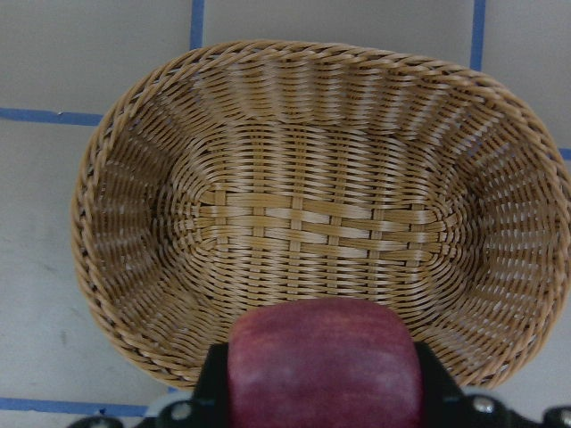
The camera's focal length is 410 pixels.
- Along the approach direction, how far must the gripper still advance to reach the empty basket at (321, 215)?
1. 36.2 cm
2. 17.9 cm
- 2
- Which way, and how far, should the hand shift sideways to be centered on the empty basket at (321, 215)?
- right 1.5 cm
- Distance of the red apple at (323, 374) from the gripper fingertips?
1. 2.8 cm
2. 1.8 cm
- 1
